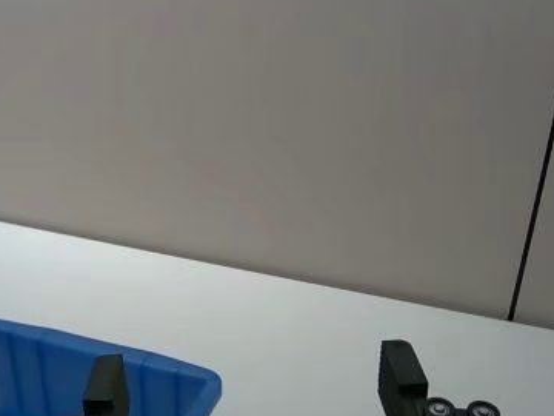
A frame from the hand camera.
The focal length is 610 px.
Q: depth from camera for the spot at (539,228)
Roughly is fine. Don't use digits.
A: five hundred thirty-three millimetres
Q: How far is the spot at (368,73) away from the spot at (530,348)? Roughly is fine. Don't use digits.
A: two hundred seventy millimetres
Q: Can you tell how far the spot at (460,42) is from the camera? Roughly is fine. Don't use digits.
A: five hundred millimetres
Q: Tell me the distance from the viewpoint to the spot at (534,355). Roughly is fine. Don't use digits.
A: five hundred fifteen millimetres
Q: Estimate how far from the lens the spot at (283,19) is. Roughly is fine. Don't use digits.
A: five hundred thirty-six millimetres
Q: Check whether the distance from the camera to the spot at (368,73) exceeds 300 millimetres. Reply YES or NO.
A: YES
Q: Compute the depth of the spot at (530,348) in camera coordinates. Roughly is fine. Don't use digits.
A: five hundred twenty-two millimetres
Q: Compute the depth of the spot at (268,14) in camera coordinates. Roughly is fine. Don't use digits.
A: five hundred forty millimetres
